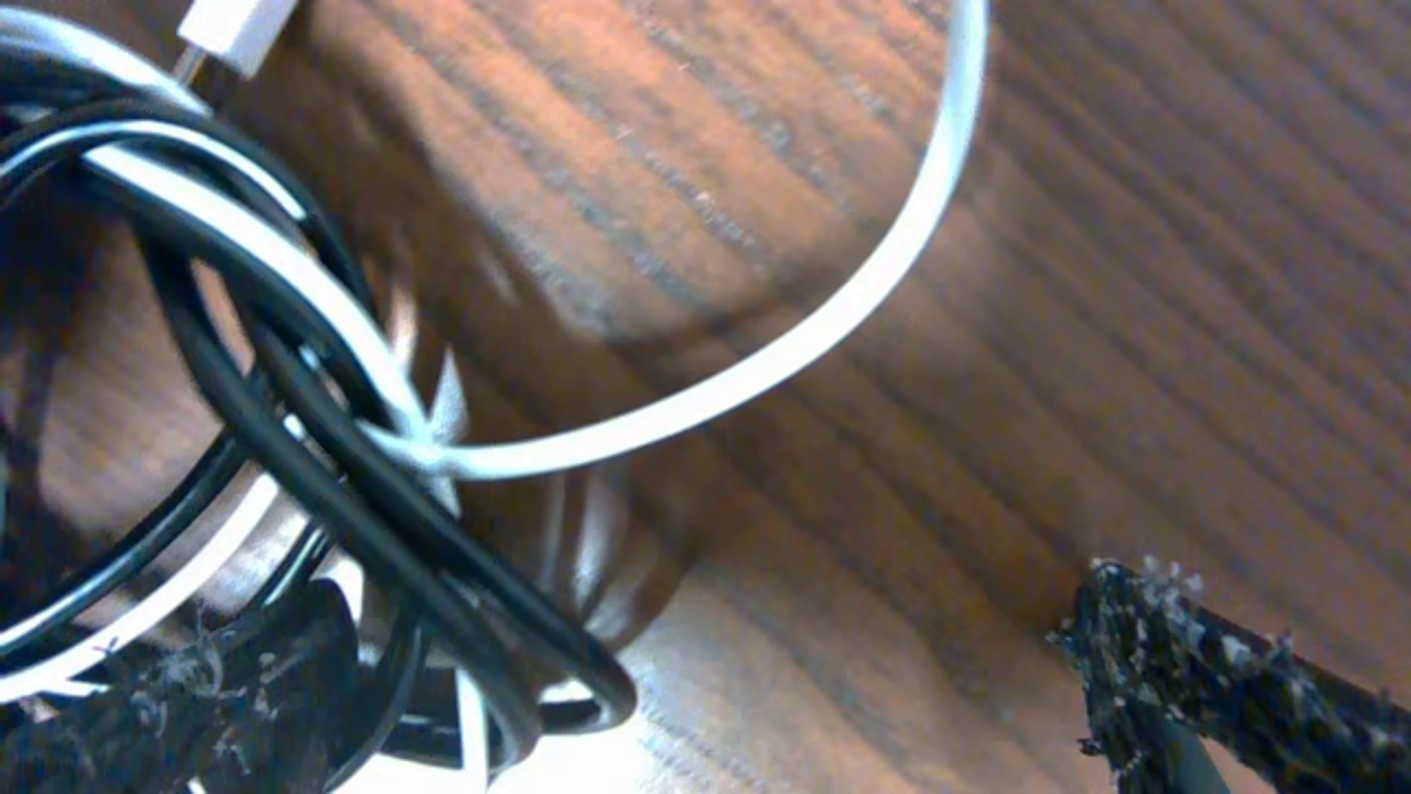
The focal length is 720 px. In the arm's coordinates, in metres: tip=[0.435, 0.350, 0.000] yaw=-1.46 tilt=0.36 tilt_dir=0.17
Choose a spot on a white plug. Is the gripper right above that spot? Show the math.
White plug: at (232, 40)
Spot straight below the gripper: (698, 642)
Offset right in the picture ~ -0.059 m
Offset up in the picture ~ 0.079 m
Picture right, in the arm's axes = (cos(yaw), sin(yaw)) = (cos(-1.46), sin(-1.46)) = (0.111, -0.994)
Picture up, in the arm's axes = (-sin(yaw), cos(yaw)) = (0.994, 0.111)
Move = offset right * picture right + offset up * picture up = -0.059 * (0.111, -0.994) + 0.079 * (0.994, 0.111) = (0.072, 0.067) m
Goal = tip + move = (0.435, 0.350) + (0.072, 0.067) = (0.507, 0.417) m
Length of the move = sqrt(0.072**2 + 0.067**2) = 0.098 m
Lined up (within 0.02 m)? 0.098 >= 0.02, so no
